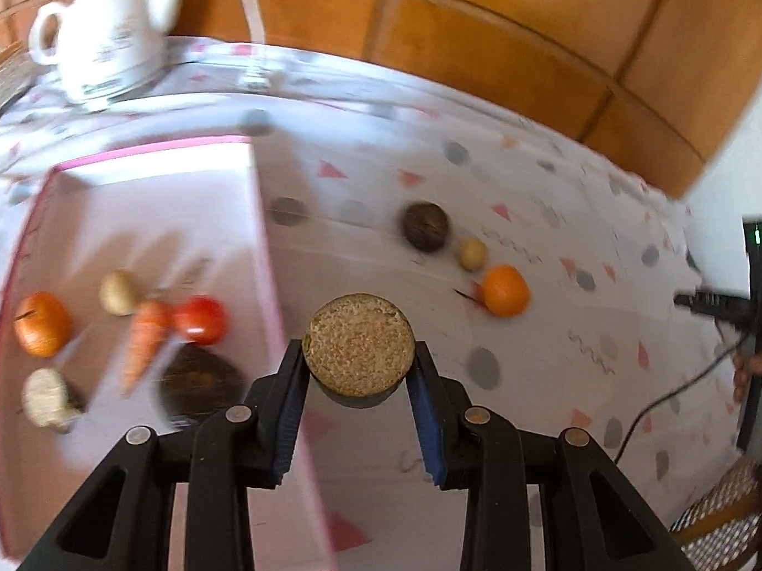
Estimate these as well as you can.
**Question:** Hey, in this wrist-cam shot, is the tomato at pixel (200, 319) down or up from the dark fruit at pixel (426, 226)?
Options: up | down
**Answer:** down

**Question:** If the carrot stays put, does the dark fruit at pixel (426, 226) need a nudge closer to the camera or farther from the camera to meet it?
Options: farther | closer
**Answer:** closer

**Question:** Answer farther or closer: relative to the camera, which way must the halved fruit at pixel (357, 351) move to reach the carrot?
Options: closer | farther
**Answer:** farther

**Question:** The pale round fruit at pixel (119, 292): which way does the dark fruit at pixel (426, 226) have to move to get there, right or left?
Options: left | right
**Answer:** left

